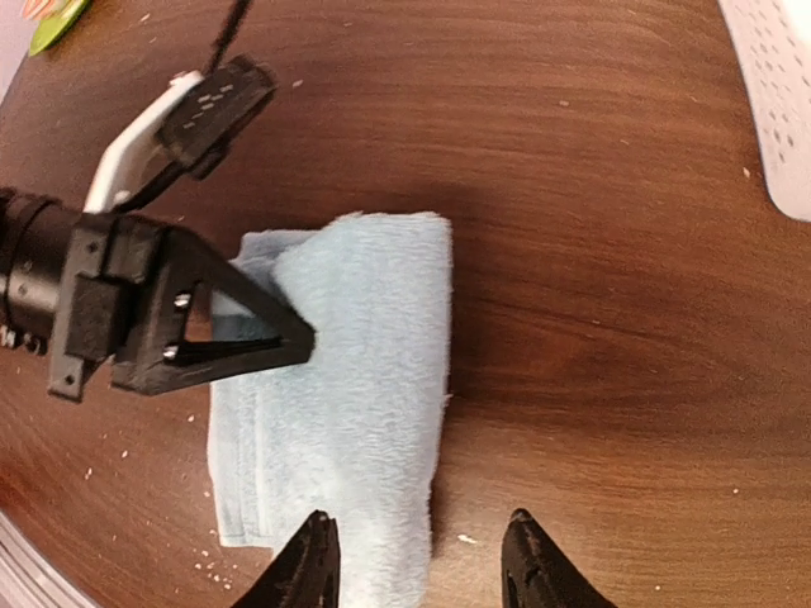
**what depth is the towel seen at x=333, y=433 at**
Approximately 17 centimeters.

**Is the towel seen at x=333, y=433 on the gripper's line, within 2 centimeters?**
No.

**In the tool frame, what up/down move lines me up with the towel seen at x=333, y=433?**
3 centimeters down.

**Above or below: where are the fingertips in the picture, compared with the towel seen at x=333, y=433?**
Below.

